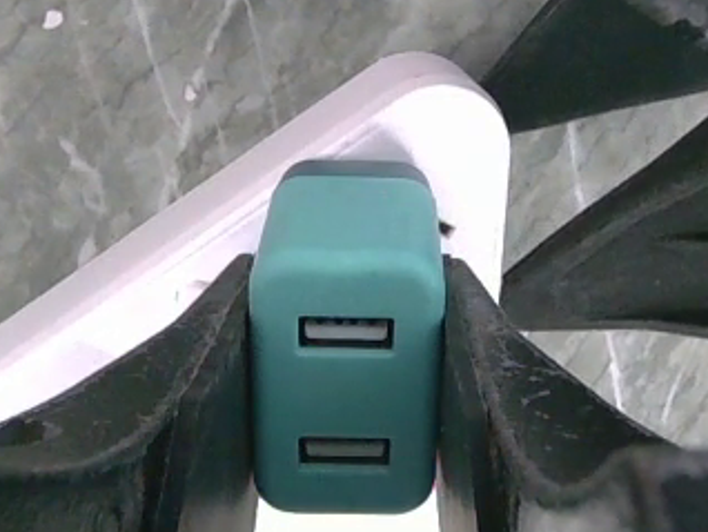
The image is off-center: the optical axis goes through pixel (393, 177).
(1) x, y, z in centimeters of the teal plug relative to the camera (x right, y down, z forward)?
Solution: (-0.6, 2.6, 11.4)
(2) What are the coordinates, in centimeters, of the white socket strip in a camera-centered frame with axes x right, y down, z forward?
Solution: (0.4, -1.1, 15.3)
